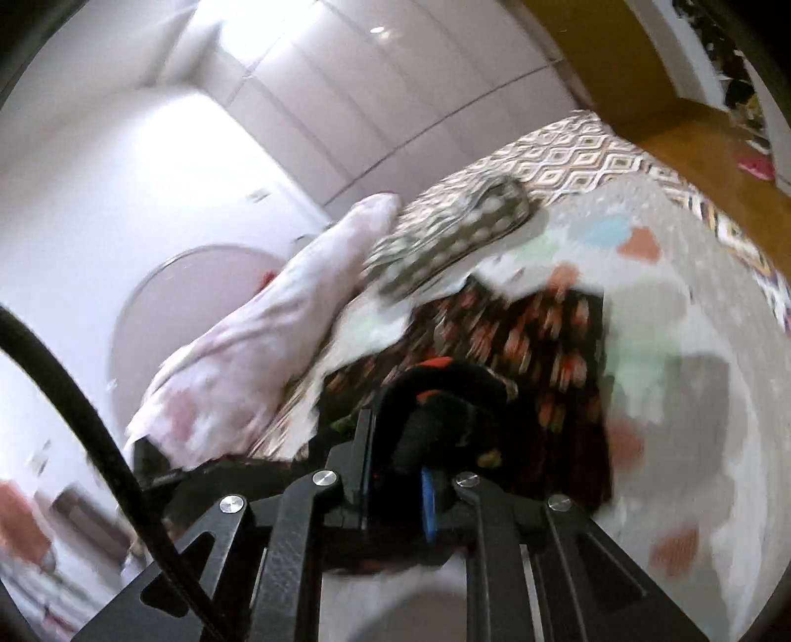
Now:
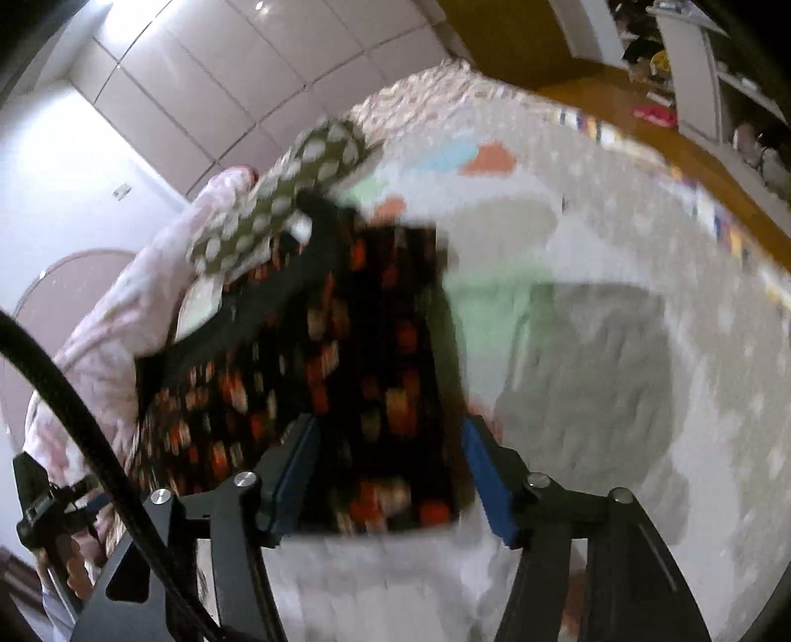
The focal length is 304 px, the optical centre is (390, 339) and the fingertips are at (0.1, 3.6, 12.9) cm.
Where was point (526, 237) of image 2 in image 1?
[666, 319]
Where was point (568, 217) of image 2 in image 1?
[693, 306]
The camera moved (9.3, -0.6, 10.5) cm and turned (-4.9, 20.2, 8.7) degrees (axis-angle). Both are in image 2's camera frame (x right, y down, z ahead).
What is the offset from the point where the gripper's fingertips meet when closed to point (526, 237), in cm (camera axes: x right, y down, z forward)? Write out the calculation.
Same point in image 1: (666, 319)
Lens distortion: too large to triangulate
Estimated depth ≈ 21.0 cm
Right of the camera ≈ 10.6 cm
Down from the camera ≈ -8.0 cm
From the fingertips = (right, down, depth) - fingertips = (10.6, -8.0, 21.0) - (0.1, 3.6, 12.9) = (10.5, -11.6, 8.1) cm
Between the fingers? no
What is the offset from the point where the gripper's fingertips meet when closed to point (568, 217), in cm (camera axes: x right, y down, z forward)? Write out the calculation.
Same point in image 1: (693, 306)
Lens distortion: too large to triangulate
Estimated depth ≈ 19.7 cm
Right of the camera ≈ 14.1 cm
Down from the camera ≈ -9.8 cm
From the fingertips = (right, down, depth) - fingertips = (14.1, -9.8, 19.7) - (0.1, 3.6, 12.9) = (14.0, -13.4, 6.8) cm
Between the fingers? no
